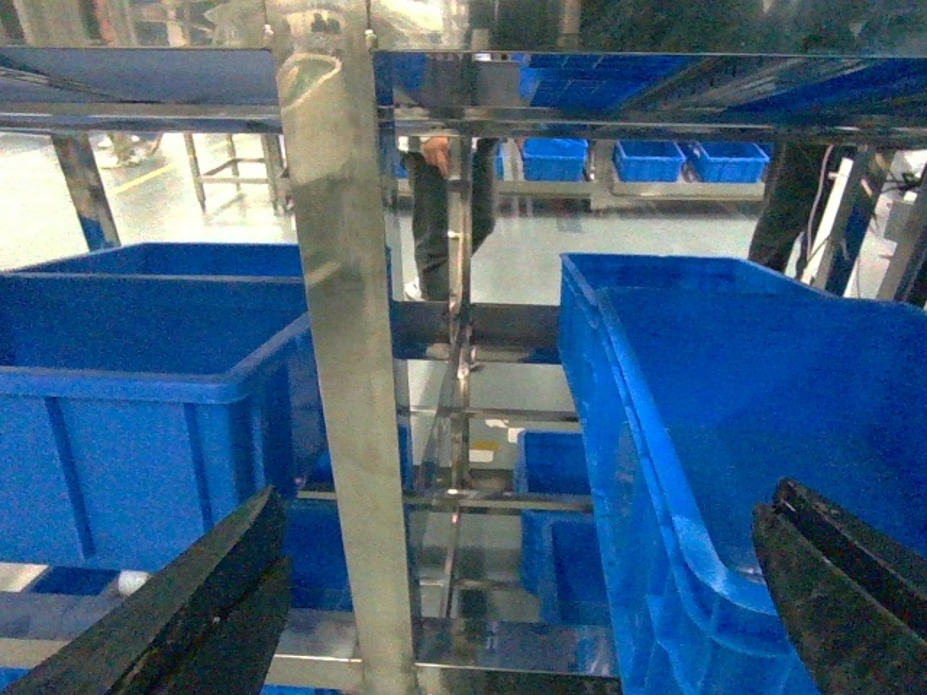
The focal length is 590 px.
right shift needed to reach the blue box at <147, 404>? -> nope
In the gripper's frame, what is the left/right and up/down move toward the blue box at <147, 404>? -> left by 236 mm, down by 161 mm
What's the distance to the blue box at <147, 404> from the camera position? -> 404 mm
